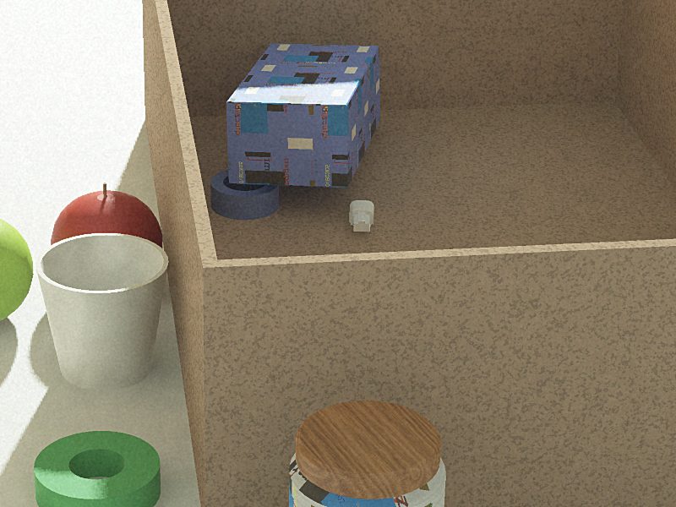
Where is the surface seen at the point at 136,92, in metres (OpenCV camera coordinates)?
(-0.169, -0.135, 1.690)

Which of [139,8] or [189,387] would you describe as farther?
[139,8]

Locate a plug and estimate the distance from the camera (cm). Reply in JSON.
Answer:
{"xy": [362, 215], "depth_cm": 145.1}

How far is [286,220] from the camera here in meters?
1.47

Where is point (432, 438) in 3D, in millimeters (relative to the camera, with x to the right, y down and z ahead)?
(47, 92, 1004)

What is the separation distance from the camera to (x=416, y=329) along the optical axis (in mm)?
1070

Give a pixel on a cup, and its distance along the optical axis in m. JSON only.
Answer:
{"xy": [103, 321], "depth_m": 1.222}

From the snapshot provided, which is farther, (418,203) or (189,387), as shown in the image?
(418,203)

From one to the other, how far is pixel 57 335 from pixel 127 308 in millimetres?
53

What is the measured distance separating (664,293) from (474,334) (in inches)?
4.13

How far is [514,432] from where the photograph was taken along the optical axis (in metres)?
1.11

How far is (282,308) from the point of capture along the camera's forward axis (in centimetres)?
105.3

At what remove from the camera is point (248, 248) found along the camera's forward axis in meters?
1.43

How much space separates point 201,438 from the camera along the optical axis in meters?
1.11

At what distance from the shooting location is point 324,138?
4.741 ft

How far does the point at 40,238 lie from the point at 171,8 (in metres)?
0.25

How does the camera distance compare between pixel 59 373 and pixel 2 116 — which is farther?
pixel 2 116

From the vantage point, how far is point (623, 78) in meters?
1.66

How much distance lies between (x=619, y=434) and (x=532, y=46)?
598 millimetres
